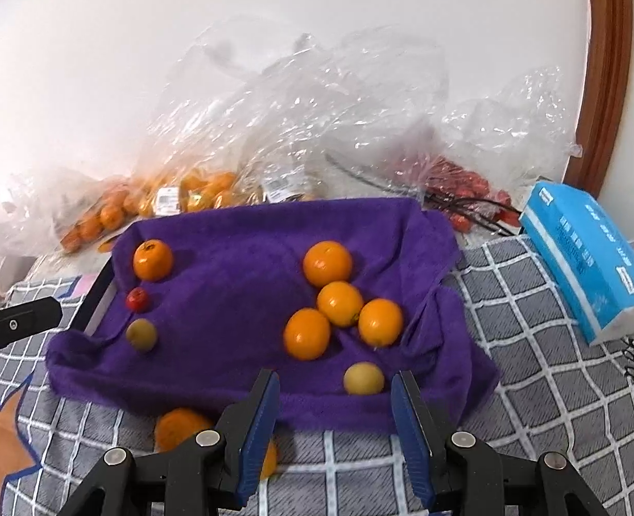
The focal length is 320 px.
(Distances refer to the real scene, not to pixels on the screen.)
Measured point to point, pixel (x=344, y=356) and pixel (x=66, y=267) are 42.2 centimeters apart.
Of pixel (x=226, y=279) and pixel (x=66, y=267), the one nearer the lens is pixel (x=226, y=279).
The estimated depth of pixel (x=325, y=29) from the camera is 33.8 centimeters.
Measured from the camera, pixel (x=116, y=304) is 28.0 centimeters away.
The direct distance between pixel (x=325, y=29) and pixel (x=116, y=304) works out to 40.6 centimeters.
Pixel (x=344, y=356) has a depth from the camera of 21.7 centimeters.
